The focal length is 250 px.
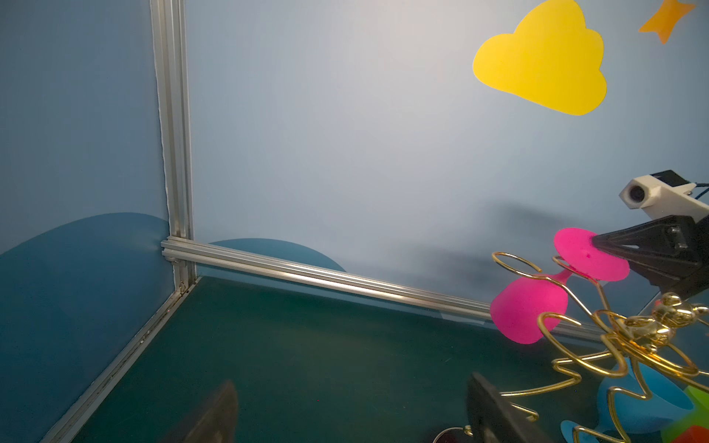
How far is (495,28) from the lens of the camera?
393 millimetres

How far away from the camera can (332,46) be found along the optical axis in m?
0.399

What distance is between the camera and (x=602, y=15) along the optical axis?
0.389m

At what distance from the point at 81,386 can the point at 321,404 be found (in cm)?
33.2

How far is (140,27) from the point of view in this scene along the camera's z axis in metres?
0.360

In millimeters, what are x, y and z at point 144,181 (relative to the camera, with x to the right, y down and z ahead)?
(-351, -104, 428)

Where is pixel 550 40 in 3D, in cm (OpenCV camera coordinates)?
(32.3, -30.9, 40.2)

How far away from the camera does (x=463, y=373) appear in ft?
1.698

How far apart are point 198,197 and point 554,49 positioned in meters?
0.678

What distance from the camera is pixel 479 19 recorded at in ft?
1.269

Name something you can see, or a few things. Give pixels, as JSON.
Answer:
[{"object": "pink wine glass", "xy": [525, 310]}, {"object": "gold wire wine glass rack", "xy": [632, 329]}]

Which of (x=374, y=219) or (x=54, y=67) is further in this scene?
(x=374, y=219)

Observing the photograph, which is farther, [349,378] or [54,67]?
[349,378]

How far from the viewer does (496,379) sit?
52.8cm

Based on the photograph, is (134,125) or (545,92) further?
(545,92)

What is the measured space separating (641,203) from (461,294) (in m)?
0.367

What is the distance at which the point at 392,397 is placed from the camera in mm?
434

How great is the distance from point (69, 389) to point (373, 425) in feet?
1.376
